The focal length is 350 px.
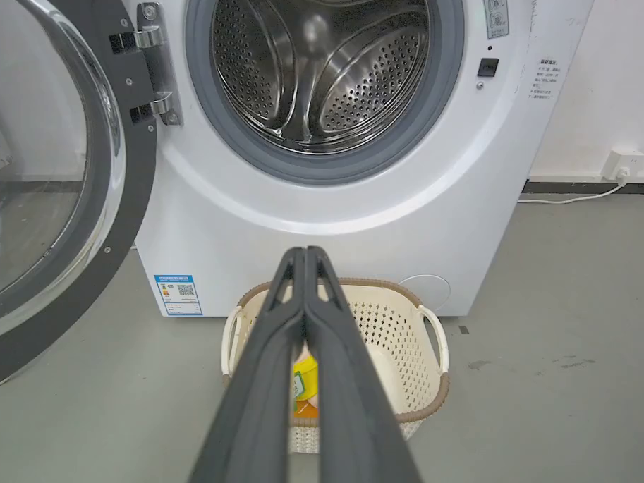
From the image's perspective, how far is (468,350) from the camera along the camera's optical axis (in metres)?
0.666

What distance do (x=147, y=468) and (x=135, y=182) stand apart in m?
0.411

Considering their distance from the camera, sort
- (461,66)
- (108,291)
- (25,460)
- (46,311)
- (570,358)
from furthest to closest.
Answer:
(108,291)
(570,358)
(25,460)
(461,66)
(46,311)

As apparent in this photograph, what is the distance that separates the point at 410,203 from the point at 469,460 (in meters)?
0.395

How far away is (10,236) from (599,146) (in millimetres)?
1408

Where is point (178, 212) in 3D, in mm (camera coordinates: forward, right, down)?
(520, -222, -44)

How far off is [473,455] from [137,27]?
73.8 centimetres

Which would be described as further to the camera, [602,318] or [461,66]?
[602,318]

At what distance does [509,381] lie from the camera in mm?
616

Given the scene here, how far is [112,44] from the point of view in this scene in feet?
1.118

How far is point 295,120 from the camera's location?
0.823m

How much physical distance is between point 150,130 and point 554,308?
0.844 metres

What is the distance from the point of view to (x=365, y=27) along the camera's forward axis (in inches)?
28.04

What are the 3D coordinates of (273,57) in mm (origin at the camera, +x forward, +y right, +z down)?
(736, -108, -401)

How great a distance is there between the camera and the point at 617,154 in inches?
41.48

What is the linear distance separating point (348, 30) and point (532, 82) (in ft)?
1.436

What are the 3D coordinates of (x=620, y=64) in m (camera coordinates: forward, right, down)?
(0.909, 0.812, -0.483)

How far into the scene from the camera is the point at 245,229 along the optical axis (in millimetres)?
543

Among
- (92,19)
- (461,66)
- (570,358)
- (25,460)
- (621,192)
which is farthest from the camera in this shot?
(621,192)

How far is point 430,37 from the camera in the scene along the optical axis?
41.9 centimetres

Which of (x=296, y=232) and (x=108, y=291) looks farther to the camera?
(x=108, y=291)

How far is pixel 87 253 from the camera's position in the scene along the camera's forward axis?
0.301m

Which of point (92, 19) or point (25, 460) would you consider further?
point (25, 460)
